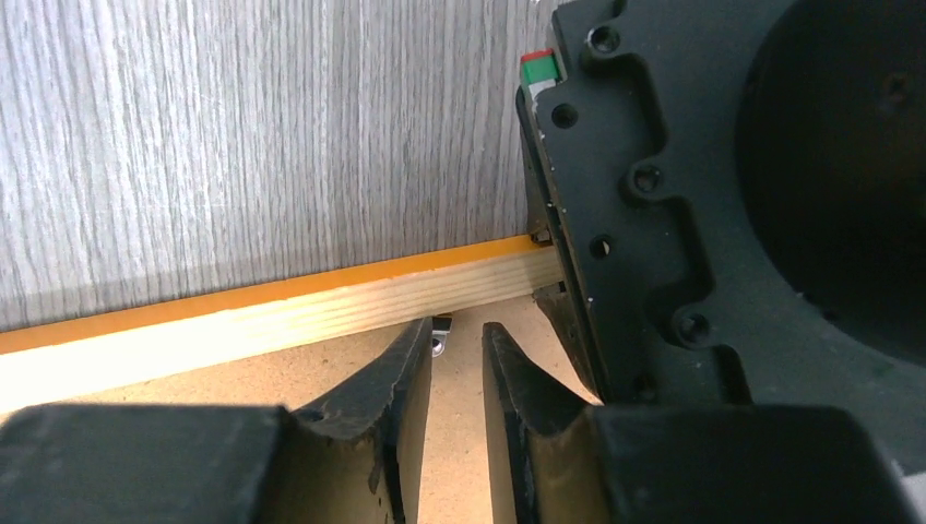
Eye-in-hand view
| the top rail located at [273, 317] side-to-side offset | left by 5.4 centimeters |
